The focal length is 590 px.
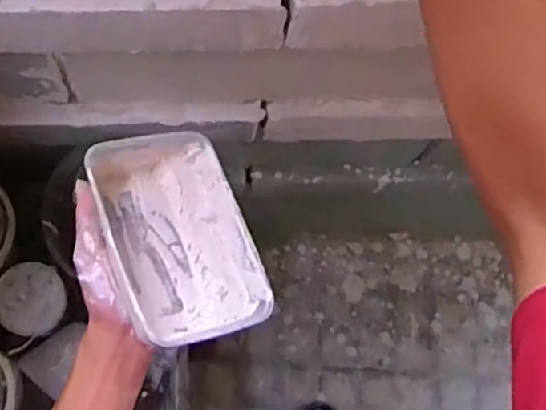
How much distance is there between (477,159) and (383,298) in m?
1.39

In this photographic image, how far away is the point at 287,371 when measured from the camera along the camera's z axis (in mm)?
1530

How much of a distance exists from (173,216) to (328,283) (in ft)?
3.79

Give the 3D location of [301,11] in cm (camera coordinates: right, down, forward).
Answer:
(2.9, -20.7, 63.1)

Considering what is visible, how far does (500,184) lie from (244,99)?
2.066 ft

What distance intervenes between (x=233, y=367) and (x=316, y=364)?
210 millimetres

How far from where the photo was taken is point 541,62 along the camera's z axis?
0.932 ft

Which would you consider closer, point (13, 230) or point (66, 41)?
point (66, 41)

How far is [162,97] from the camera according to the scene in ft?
2.90

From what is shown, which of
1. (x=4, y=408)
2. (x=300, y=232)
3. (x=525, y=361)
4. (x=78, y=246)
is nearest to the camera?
(x=525, y=361)

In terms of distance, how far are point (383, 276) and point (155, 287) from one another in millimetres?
1284

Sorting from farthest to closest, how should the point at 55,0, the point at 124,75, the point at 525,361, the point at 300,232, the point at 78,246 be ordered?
the point at 300,232, the point at 124,75, the point at 55,0, the point at 78,246, the point at 525,361

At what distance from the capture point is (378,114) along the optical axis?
0.90 metres

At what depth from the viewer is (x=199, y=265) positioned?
0.50 metres

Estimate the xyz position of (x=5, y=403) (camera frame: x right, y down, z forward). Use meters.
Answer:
(-0.366, 0.272, 0.786)

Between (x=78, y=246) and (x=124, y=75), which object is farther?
(x=124, y=75)

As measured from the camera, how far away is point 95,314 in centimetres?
45.1

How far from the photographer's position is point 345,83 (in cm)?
88.1

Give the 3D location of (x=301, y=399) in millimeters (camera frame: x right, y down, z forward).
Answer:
(60, 470, 1516)

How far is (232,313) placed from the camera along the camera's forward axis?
0.48 meters

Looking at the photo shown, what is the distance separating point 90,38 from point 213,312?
350 mm

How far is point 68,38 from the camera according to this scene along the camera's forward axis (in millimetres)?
637

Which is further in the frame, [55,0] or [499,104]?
[55,0]
